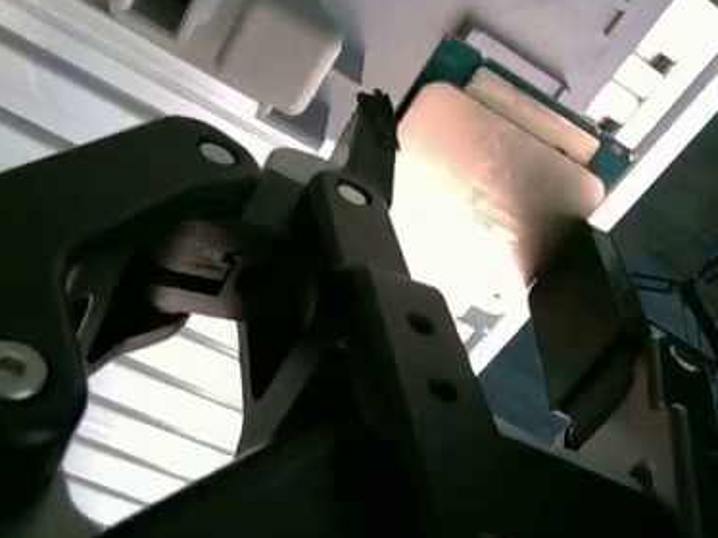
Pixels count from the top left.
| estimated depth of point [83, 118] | 38.8 cm. |
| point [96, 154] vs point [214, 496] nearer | Point [214, 496]. |
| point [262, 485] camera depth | 7.2 cm. |
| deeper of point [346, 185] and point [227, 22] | Point [227, 22]. |
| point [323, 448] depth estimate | 7.8 cm. |
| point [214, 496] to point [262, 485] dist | 0.5 cm. |
